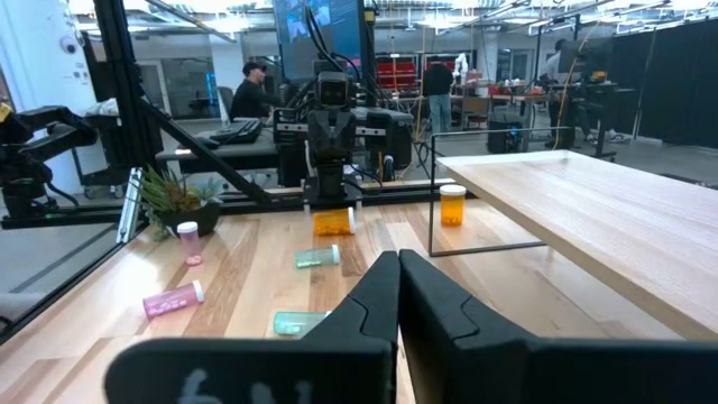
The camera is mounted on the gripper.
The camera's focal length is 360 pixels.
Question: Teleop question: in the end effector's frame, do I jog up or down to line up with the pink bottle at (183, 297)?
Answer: down

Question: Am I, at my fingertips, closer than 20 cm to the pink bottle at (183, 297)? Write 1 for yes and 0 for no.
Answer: 0

